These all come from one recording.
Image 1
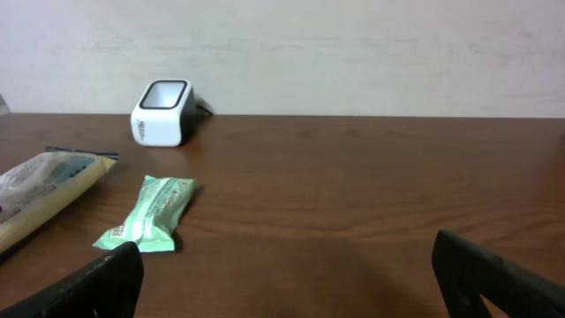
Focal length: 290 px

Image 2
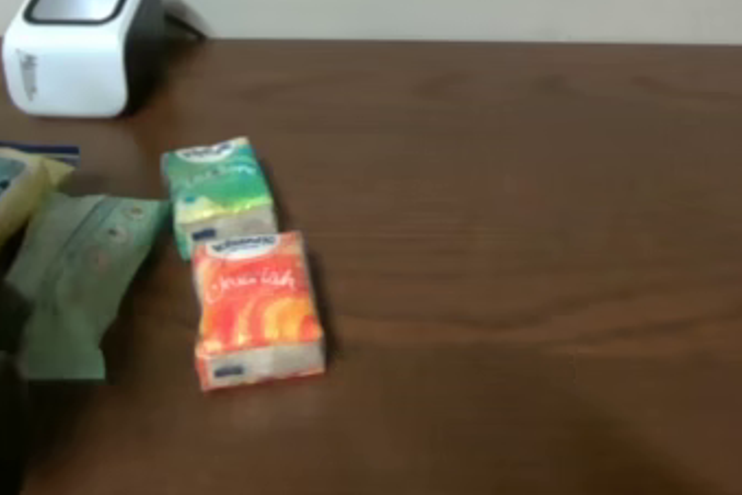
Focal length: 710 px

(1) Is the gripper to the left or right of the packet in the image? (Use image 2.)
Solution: Right
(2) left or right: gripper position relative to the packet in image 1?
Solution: Right
